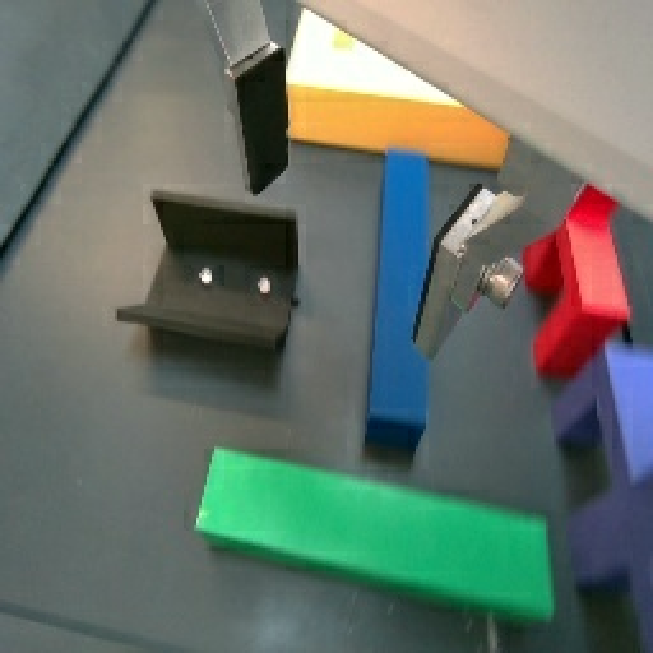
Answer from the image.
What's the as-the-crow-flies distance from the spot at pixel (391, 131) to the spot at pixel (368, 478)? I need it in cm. About 25.7 centimetres.
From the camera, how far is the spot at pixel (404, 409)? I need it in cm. It's 25.8 centimetres away.
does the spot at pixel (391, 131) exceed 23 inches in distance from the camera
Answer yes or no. no
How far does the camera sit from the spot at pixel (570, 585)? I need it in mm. Approximately 249 millimetres.
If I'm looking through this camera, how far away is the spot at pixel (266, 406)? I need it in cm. Around 29.8 centimetres.
